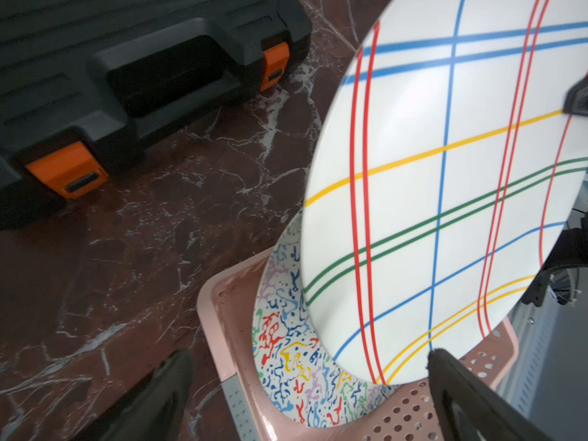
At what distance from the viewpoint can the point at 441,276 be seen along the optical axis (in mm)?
163

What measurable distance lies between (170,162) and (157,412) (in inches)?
9.89

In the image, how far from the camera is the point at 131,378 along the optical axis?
0.227m

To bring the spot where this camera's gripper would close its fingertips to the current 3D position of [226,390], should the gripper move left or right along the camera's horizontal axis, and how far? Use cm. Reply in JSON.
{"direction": "left", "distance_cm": 5.2}

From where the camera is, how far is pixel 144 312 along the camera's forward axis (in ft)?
0.792

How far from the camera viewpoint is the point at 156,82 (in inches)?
9.91

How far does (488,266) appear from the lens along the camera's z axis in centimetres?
18.3

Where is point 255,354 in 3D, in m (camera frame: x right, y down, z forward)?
(-0.030, 0.101, 0.201)

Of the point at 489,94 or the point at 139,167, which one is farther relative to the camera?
the point at 139,167

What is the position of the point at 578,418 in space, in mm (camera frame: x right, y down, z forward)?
(470, 306, 380)

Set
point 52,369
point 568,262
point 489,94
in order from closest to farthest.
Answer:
point 489,94, point 52,369, point 568,262

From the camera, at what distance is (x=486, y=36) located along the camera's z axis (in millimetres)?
109

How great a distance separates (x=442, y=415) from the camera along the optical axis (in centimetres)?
8.2

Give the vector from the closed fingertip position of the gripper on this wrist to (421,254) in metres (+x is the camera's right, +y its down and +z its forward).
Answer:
(0.073, -0.031, 0.052)

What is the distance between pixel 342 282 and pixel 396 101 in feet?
0.274

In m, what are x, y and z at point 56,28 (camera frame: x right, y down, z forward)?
(-0.184, -0.140, 0.202)

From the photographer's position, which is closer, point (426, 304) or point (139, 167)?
point (426, 304)

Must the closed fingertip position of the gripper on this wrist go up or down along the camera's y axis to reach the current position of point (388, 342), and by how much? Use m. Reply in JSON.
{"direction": "down", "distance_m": 0.025}

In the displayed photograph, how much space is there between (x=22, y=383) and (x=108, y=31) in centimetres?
27.3

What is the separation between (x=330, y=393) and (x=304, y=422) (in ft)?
0.118

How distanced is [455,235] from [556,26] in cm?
11.9

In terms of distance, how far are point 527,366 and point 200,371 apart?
48.9 cm

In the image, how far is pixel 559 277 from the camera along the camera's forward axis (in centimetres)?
45.3

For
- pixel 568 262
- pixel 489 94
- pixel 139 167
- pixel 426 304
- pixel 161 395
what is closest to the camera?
pixel 161 395

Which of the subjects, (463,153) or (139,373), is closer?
(463,153)

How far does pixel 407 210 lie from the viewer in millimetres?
130

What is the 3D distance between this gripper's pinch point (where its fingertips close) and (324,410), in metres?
0.204
